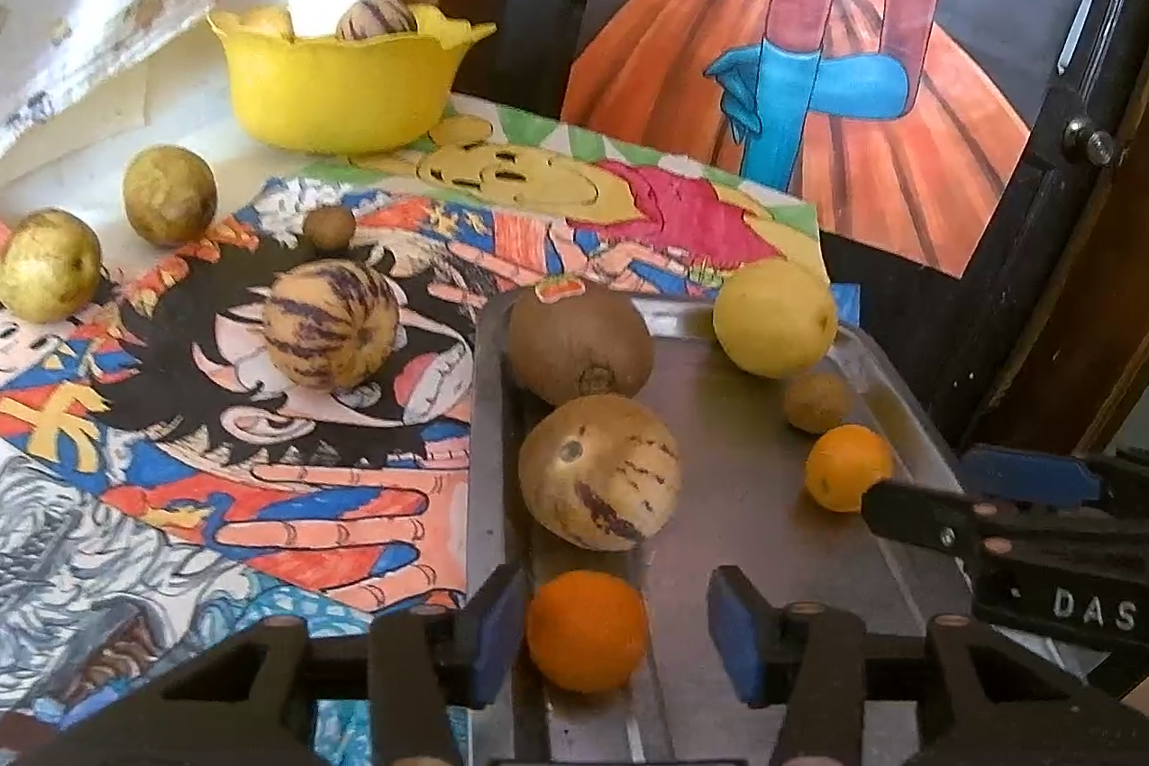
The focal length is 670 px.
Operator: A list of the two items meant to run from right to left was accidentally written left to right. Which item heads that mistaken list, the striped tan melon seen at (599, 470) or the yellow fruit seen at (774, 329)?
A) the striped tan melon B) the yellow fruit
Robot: A
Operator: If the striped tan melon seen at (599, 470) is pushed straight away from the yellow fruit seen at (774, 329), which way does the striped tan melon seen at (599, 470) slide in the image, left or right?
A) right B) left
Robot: B
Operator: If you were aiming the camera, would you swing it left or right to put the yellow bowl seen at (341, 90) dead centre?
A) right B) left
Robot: B
